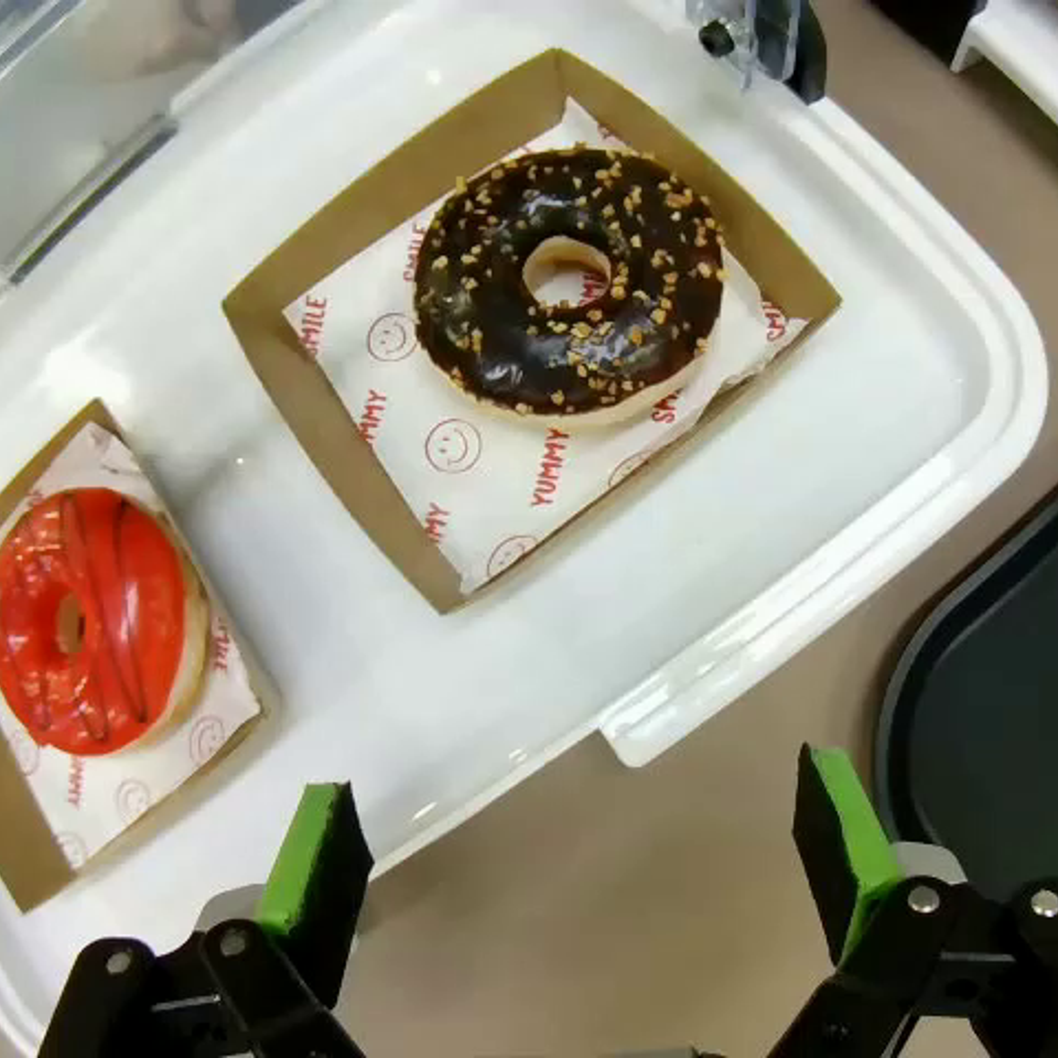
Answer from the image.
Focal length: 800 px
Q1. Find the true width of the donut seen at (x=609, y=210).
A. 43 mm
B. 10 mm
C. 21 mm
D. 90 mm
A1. D.

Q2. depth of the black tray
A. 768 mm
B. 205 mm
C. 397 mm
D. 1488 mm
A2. B.

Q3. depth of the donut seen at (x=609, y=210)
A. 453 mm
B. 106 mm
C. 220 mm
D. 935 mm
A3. C.

